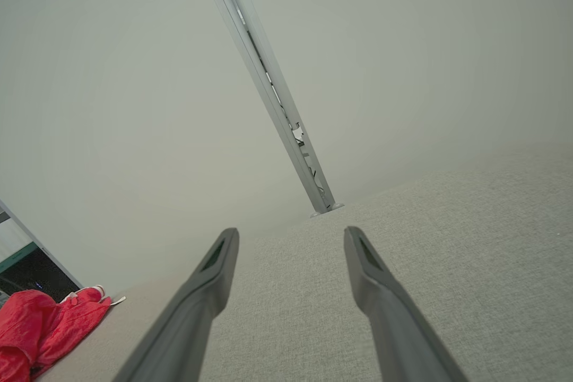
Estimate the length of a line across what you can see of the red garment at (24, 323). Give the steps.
Actual size ≈ 13.0 cm
Edge pixels: (5, 304), (59, 358)
Size in pixels = √((59 - 5)² + (358 - 304)²) = 76 px
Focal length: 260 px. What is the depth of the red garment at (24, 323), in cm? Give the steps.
Depth = focal length · actual size / size in pixels = 260 · 13.0 / 76 = 44.5 cm
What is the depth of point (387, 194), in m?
0.438
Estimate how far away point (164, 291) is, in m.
0.478
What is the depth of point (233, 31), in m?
0.604
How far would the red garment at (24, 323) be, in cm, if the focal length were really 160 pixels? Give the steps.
Depth = focal length · actual size / size in pixels = 160 · 13.0 / 76 = 27.4 cm
